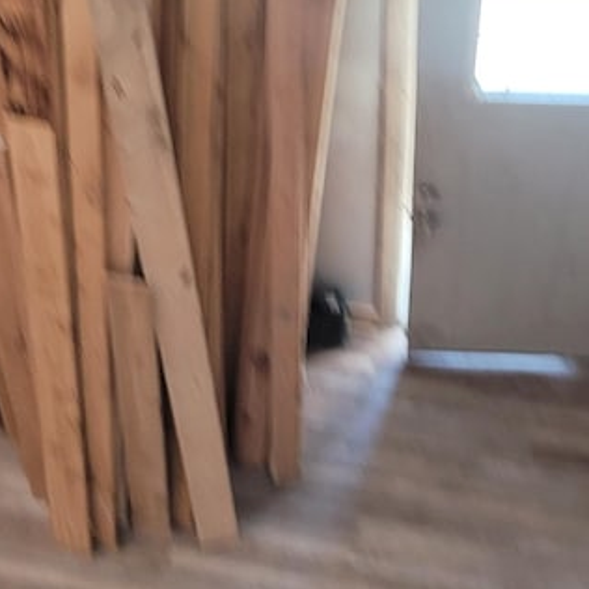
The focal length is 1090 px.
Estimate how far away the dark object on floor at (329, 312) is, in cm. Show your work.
Edges: (321, 278), (318, 353)
Real size: about 21.0 cm
Apparent size = sqrt((321 - 318)^2 + (353 - 278)^2) = 75 px
Distance = focal length * real size / apparent size = 1090 * 21.0 / 75 = 305.2 cm
